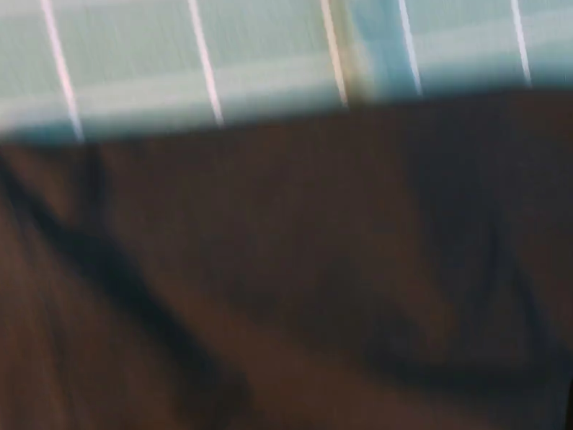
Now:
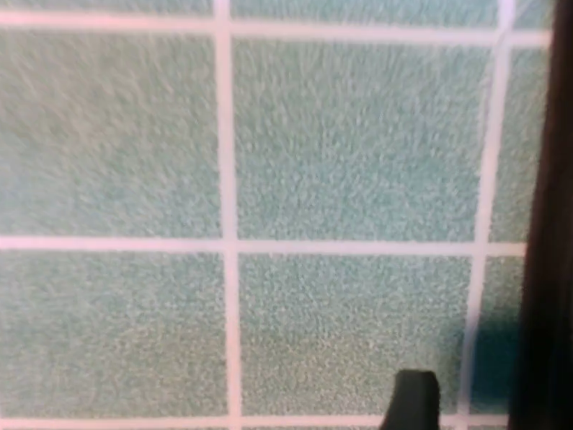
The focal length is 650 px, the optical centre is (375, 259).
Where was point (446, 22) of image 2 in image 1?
out of view
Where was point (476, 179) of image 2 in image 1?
out of view
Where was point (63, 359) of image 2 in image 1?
out of view
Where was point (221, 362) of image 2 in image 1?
out of view
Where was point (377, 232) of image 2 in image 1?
out of view
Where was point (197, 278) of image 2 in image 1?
out of view
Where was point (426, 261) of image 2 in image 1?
out of view
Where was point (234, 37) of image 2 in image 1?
out of view
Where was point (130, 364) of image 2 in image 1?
out of view
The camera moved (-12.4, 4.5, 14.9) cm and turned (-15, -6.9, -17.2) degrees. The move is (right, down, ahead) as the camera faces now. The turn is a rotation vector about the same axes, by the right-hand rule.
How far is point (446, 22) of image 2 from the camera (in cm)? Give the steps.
In image 1: out of view, so can't triangulate
Depth by eye ≈ 10.6 cm
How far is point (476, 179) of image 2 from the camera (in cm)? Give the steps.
In image 1: out of view, so can't triangulate
Depth by eye ≈ 11.6 cm
